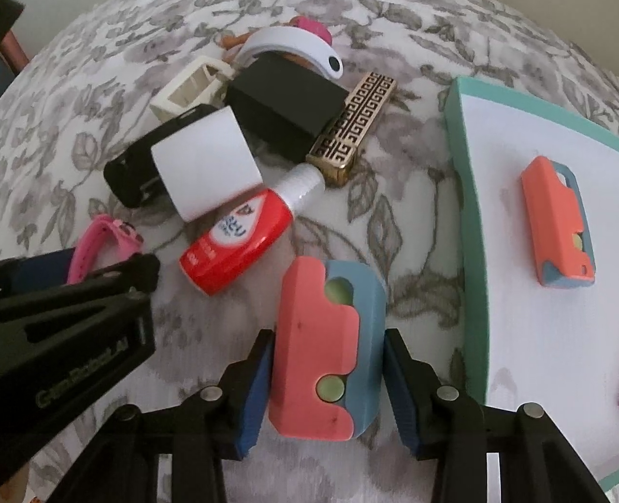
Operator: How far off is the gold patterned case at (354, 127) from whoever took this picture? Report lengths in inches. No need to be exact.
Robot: 6 inches.
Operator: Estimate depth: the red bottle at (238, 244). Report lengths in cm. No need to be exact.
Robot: 12 centimeters.
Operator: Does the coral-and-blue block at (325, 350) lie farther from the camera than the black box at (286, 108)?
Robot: No.
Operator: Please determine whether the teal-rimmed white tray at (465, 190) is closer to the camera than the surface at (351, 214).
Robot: Yes.
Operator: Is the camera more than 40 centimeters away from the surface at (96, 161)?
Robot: No.
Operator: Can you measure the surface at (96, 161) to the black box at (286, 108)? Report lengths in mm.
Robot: 153 millimeters.
